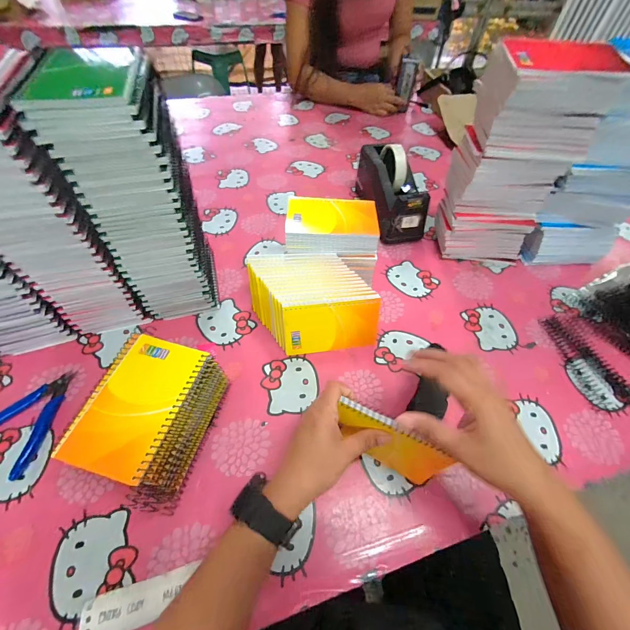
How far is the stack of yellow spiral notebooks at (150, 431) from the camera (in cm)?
32.9
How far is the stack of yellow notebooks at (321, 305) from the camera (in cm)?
44.2
